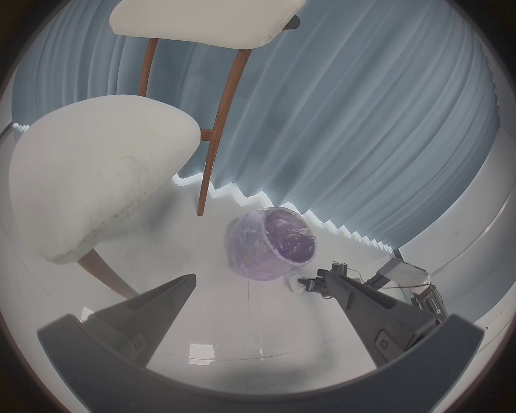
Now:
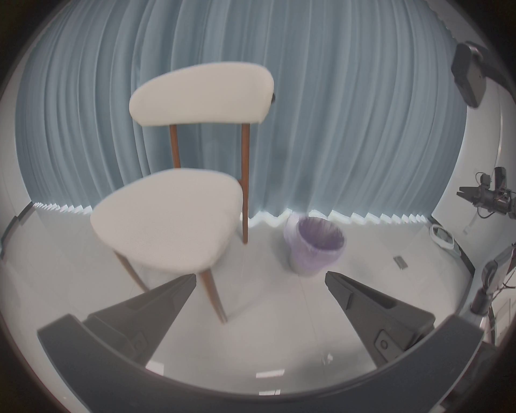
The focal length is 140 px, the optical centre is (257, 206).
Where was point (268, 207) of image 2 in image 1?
[240, 182]
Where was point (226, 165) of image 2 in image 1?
[205, 113]
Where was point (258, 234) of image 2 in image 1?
[217, 209]
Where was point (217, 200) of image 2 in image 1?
[142, 139]
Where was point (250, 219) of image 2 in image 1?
[214, 188]
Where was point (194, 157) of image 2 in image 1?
[173, 94]
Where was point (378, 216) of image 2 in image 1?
[351, 232]
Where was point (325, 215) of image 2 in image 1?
[300, 213]
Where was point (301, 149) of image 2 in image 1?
[302, 127]
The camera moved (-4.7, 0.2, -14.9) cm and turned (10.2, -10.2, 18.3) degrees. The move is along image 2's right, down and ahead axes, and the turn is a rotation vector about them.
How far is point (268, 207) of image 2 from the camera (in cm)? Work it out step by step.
Match in image 1: (240, 182)
Lens distortion: small
Without the rotation = (240, 182) rotated by (-10.2, 10.2, -18.3) degrees = (262, 209)
Shift in x = 262 - 268 = -6 px, too small to triangulate
Depth by eye ~ 96.5 cm
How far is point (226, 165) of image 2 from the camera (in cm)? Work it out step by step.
Match in image 1: (205, 113)
Lens distortion: too large to triangulate
Depth by eye ~ 76.3 cm
